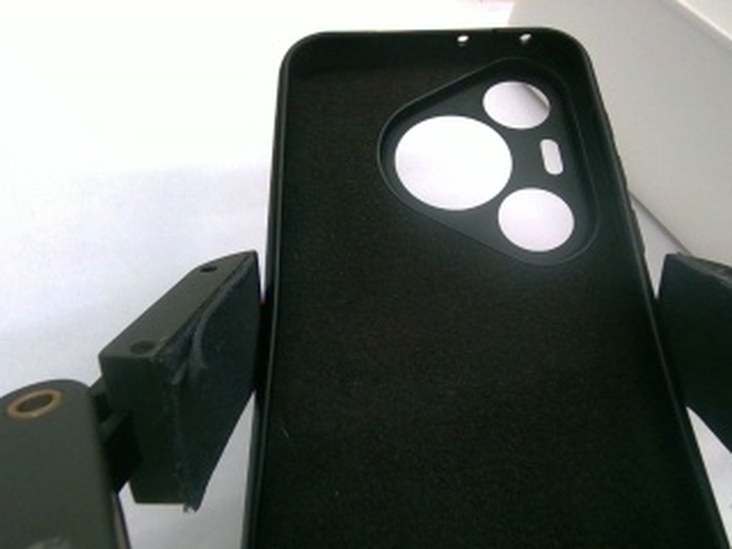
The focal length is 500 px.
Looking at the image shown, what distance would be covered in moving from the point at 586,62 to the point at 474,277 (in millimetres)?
60

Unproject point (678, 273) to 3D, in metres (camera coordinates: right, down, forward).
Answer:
(0.055, 0.000, 0.082)

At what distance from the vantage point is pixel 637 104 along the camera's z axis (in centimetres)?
26.3

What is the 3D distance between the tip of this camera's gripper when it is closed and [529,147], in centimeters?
3.8

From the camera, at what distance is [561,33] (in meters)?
0.115

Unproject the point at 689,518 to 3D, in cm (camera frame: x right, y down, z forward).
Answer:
(5.1, 3.8, 7.3)

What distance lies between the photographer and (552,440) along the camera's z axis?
8.1 cm

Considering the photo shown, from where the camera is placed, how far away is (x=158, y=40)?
10.94 inches

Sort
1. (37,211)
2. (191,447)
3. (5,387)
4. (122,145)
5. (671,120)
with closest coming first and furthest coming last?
(191,447) → (5,387) → (37,211) → (122,145) → (671,120)

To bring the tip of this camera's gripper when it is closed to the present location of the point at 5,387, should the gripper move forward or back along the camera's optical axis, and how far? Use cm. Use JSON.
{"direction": "forward", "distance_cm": 4.6}

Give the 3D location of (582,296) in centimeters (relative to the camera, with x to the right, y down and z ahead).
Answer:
(4.1, 0.4, 9.1)

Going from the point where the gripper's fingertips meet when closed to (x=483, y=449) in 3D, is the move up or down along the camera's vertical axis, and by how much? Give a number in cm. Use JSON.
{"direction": "down", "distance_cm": 2.7}

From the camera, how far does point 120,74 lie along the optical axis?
0.254 m

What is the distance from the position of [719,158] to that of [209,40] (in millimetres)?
279

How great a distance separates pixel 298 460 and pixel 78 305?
0.128m

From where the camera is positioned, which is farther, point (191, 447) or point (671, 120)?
point (671, 120)

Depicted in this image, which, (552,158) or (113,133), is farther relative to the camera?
(113,133)

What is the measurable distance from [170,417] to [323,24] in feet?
1.047

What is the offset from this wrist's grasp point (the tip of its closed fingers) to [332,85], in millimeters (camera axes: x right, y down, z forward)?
(-27, -47, 9)

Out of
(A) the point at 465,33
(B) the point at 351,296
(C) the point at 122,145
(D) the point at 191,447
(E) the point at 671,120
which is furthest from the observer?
(E) the point at 671,120

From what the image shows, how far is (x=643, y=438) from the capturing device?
3.12 inches

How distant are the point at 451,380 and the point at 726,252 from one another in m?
0.231

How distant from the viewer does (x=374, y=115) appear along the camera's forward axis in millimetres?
115

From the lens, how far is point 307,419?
8.7cm

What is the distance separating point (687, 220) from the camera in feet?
0.834

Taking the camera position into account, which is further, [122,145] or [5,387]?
[122,145]

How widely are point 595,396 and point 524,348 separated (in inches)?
0.57
